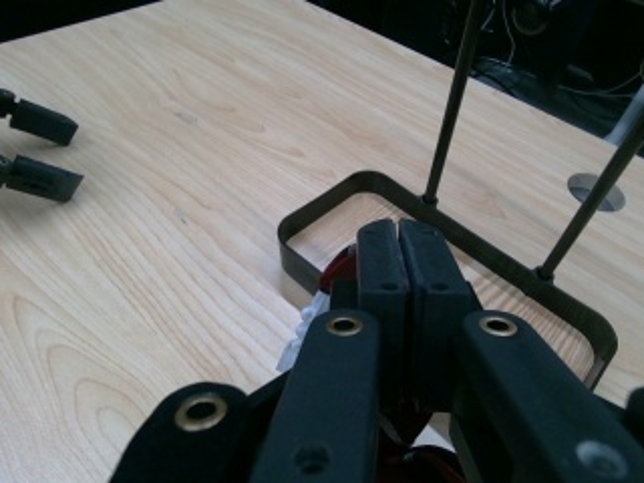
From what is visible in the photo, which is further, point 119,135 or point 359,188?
point 119,135

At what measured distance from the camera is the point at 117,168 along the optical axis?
36.0cm

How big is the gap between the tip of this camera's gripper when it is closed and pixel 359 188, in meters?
0.223

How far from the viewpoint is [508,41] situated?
171.8cm

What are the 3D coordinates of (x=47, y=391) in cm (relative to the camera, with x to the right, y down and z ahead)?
(-14.4, 7.9, 24.2)

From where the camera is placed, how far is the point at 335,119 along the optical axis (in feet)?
1.360

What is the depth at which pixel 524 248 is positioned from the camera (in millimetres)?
315

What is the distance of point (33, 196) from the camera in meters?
0.337

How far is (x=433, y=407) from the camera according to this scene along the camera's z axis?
8.2 cm

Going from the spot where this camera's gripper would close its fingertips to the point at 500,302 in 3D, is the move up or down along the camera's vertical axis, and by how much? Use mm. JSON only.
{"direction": "down", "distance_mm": 31}

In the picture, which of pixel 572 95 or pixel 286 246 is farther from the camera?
pixel 572 95

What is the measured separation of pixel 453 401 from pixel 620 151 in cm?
16.8

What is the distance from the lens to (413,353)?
84 mm

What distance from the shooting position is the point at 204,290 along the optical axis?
0.284 m

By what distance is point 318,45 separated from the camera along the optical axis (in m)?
0.513

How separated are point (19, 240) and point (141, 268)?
0.291 ft

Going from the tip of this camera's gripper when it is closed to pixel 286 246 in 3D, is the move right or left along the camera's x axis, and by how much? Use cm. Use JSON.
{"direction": "left", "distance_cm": 4.0}

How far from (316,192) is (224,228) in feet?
0.253

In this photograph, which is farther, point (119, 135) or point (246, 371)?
point (119, 135)

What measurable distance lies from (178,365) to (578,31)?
1.535 meters

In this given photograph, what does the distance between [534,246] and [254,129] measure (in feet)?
0.842

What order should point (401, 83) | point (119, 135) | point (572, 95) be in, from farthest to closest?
point (572, 95) > point (401, 83) > point (119, 135)

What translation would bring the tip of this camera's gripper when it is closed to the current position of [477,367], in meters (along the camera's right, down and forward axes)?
(0.005, 0.011, -0.047)

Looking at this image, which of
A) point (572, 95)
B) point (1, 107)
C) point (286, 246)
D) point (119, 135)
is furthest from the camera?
point (572, 95)

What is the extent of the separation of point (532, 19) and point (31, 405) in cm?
28.7

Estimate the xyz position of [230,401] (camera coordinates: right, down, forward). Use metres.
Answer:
(-0.013, 0.022, 0.061)

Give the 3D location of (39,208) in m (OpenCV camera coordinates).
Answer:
(-0.202, -0.024, 0.329)
